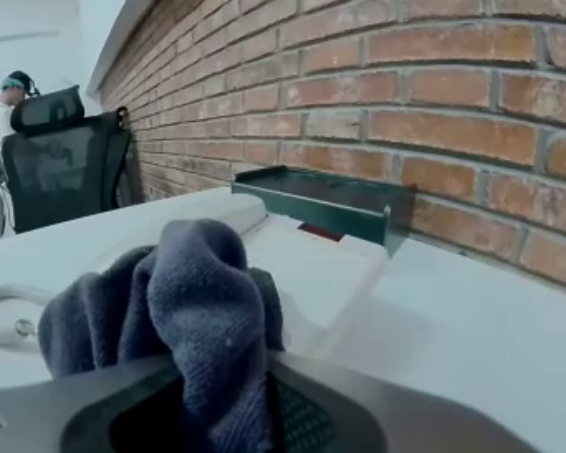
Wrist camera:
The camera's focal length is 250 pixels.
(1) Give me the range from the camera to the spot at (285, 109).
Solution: Somewhere near 48.5 centimetres.
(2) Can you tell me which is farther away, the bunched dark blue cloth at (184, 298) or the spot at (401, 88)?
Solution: That would be the spot at (401, 88).
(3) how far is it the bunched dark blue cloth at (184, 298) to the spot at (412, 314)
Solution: I get 21.9 centimetres.
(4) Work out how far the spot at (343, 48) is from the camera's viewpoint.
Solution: Roughly 36.6 centimetres.
